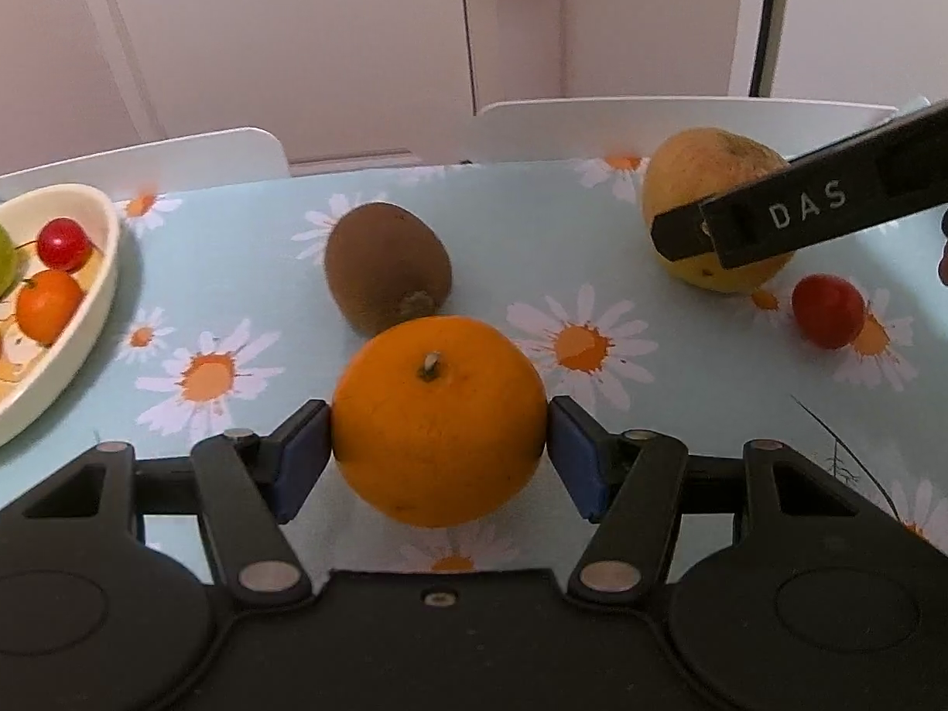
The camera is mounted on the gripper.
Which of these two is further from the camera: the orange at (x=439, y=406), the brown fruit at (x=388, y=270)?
brown fruit
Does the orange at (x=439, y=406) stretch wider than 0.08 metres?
no
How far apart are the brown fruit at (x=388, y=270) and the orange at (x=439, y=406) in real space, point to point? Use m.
0.095
